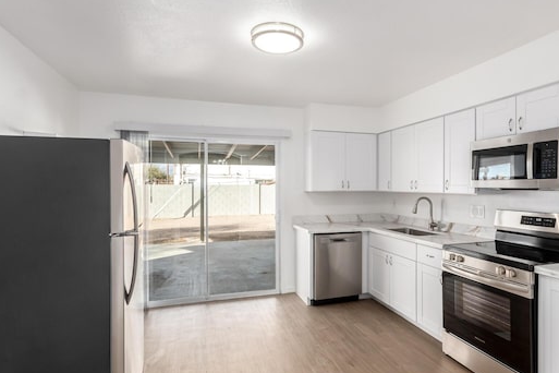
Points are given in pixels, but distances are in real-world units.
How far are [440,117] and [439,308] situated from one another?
6.14 ft

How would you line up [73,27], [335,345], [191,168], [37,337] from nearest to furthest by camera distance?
[37,337] < [73,27] < [335,345] < [191,168]

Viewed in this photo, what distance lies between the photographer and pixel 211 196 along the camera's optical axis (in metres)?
4.45

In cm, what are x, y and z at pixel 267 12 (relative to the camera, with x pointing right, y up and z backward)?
(-7, 106, -211)

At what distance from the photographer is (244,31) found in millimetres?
2379

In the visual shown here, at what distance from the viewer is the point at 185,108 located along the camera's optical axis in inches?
171

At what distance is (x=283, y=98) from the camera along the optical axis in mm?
4199

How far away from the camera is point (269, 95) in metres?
4.05

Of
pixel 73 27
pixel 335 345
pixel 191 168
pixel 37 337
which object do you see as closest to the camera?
pixel 37 337

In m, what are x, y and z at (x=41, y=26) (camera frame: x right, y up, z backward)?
(-1.58, 1.07, -2.41)

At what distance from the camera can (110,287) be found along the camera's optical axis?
2029mm

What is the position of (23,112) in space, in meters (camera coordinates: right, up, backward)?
(-1.91, 0.55, -2.72)

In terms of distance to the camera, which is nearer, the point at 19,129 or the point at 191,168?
the point at 19,129

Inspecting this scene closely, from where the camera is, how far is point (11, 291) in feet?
6.32

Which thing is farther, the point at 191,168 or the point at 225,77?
the point at 191,168

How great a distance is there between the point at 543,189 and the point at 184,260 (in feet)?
12.5

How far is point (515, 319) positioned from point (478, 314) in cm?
32

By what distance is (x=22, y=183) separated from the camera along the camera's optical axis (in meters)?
1.94

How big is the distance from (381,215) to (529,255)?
103 inches

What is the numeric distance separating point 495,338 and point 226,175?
3.30m

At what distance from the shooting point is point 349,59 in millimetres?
2848

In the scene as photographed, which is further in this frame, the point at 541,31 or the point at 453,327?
the point at 453,327

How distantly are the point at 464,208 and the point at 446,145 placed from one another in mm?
734
